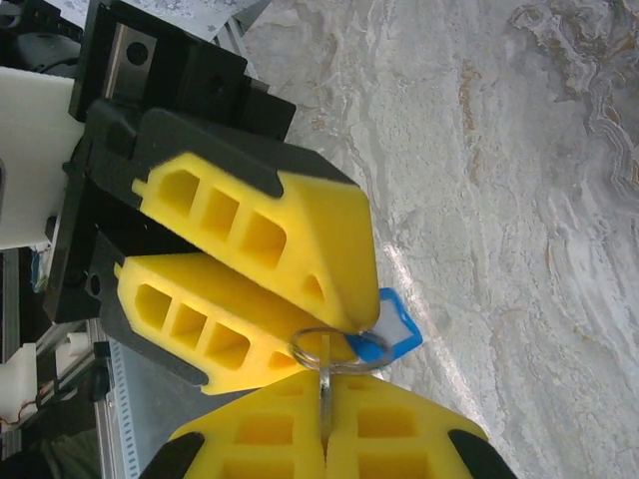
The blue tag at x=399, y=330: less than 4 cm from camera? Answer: No
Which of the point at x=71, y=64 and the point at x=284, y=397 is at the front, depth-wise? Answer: The point at x=284, y=397 is in front.
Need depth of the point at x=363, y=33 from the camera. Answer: It's about 45.1 cm away.
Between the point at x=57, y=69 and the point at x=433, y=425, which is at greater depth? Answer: I'd go with the point at x=57, y=69.
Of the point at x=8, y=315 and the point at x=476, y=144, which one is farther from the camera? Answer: Probably the point at x=8, y=315.
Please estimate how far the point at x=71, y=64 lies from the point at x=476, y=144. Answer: My estimate is 31.2 cm.
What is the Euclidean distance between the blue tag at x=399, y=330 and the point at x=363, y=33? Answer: ~44.1 cm
